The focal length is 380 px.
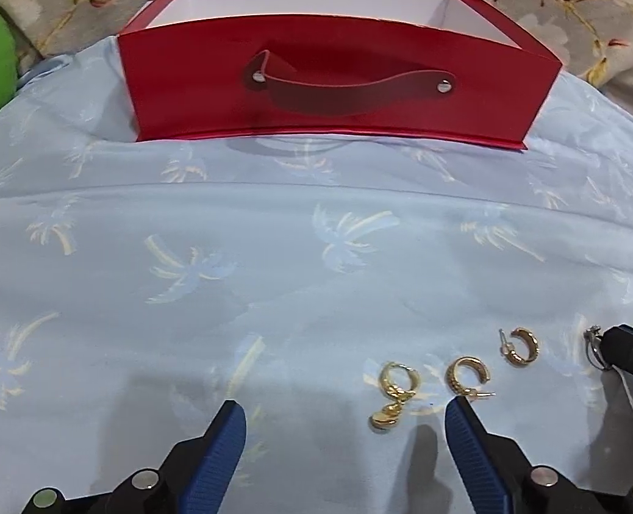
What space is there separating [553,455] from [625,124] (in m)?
0.575

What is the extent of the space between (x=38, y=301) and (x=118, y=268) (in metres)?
0.048

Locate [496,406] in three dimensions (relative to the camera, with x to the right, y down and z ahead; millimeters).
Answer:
(71, 58, 128)

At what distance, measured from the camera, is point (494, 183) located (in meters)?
0.249

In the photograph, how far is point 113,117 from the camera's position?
0.925 ft

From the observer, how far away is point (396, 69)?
23.4 centimetres

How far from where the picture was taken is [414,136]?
11.00 inches

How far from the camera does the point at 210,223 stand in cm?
19.1

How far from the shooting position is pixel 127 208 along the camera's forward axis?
7.80 inches

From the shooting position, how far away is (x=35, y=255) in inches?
6.72

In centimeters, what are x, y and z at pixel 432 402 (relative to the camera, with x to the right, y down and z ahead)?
(4.4, 5.4, 12.9)

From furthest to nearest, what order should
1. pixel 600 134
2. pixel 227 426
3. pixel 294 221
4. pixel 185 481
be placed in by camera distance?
pixel 600 134
pixel 294 221
pixel 227 426
pixel 185 481

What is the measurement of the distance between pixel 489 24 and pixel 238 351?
39.6 centimetres

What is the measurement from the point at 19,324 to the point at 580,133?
55.1 cm

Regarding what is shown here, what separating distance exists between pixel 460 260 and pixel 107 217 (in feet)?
0.648

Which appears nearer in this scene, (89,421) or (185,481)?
(185,481)

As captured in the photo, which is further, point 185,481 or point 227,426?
point 227,426

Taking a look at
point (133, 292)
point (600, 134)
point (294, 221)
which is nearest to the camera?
point (133, 292)

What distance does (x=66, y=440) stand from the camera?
10.6 centimetres

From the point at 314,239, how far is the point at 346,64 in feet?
0.428

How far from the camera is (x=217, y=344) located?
5.58 inches

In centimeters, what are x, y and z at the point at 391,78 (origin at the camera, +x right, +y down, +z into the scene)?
(4.6, -11.6, 22.0)

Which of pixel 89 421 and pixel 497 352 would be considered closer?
pixel 89 421
